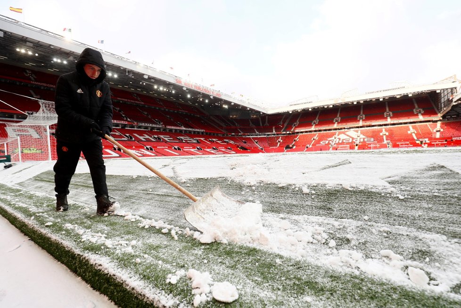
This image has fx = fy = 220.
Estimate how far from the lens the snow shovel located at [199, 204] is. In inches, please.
78.7in.
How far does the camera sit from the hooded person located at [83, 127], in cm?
227.8cm.
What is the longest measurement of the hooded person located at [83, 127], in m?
1.754m.
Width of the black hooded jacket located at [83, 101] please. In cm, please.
60.4cm.
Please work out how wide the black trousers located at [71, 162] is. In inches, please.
21.9in.
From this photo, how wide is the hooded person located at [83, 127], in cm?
58.2cm.
